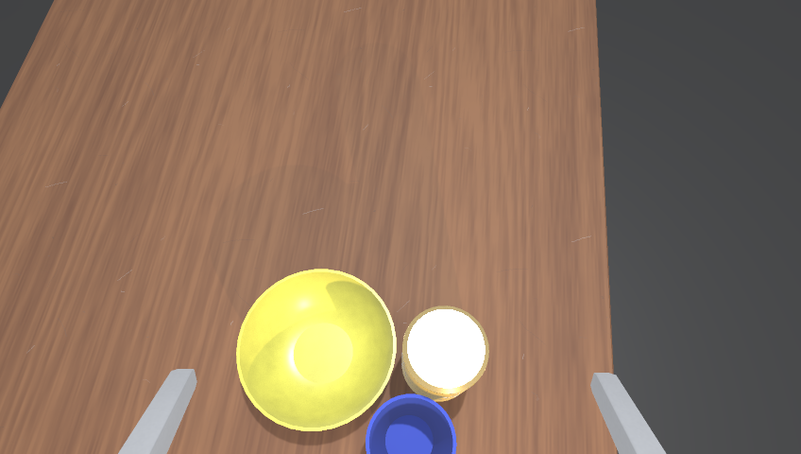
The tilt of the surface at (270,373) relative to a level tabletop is 45°.
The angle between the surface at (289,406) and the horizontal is 52°.
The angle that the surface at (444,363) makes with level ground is 0°.
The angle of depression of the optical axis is 68°.
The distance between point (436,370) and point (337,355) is 14.6 centimetres.
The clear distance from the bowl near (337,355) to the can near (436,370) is 0.6 centimetres.
